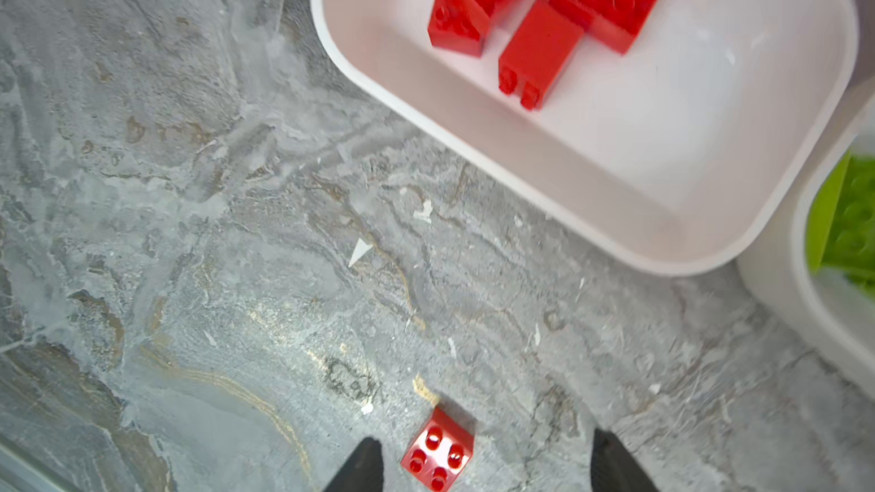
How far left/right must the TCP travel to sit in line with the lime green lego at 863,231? 21.6 centimetres right
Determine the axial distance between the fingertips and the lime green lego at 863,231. 13.7 centimetres
